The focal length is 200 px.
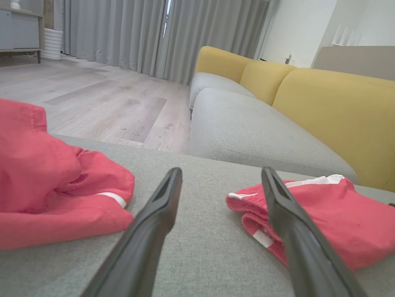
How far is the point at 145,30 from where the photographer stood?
10.404 feet

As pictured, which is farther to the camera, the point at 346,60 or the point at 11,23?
the point at 11,23

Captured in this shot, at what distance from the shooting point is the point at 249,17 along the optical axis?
3.11m

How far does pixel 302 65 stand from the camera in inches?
71.27

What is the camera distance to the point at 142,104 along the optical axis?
1.89 metres

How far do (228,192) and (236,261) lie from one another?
0.372ft

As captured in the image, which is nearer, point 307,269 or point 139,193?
point 307,269

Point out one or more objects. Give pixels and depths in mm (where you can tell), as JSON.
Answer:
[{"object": "wooden floor", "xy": [100, 103], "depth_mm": 1674}, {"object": "folded garment", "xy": [339, 214]}, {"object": "crumpled garment", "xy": [18, 185], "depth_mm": 164}, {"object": "grey sofa seat", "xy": [253, 132], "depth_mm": 678}]

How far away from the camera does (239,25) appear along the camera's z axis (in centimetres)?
315.3

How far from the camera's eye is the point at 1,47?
1839 mm

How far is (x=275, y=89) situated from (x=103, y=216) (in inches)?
65.81

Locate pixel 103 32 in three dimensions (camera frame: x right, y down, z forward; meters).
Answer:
(-1.391, -1.712, 3.180)

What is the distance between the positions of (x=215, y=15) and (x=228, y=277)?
11.903ft

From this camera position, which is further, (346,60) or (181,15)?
(181,15)

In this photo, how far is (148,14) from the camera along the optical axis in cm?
309.4

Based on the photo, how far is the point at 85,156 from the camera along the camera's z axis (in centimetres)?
23.9

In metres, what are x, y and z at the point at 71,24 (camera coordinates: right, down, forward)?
(-1.795, -1.774, 3.090)

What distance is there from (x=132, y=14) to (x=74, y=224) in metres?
3.65
